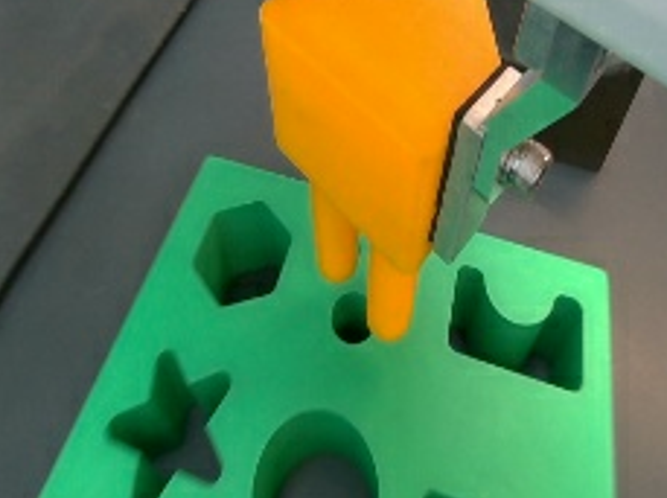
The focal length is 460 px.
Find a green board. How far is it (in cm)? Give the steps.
Pixel: (487, 429)
Opposite edges: (97, 384), (610, 384)
Apparent size = 610 - 97 = 513 px
Physical size: about 23.5 cm
Depth = focal length * physical size / apparent size = 460 * 23.5 / 513 = 21.1 cm
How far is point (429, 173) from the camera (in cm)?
11.3
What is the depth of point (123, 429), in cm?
21.1
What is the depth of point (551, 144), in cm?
32.2
